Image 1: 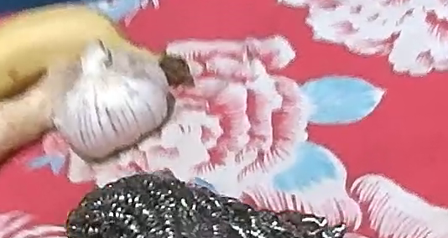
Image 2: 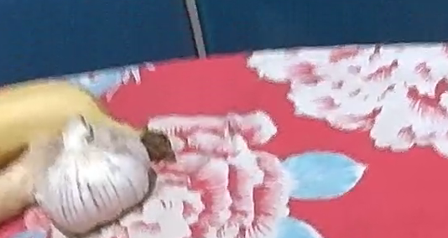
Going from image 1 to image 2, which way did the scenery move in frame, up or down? Down
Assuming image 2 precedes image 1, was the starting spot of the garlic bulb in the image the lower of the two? Yes
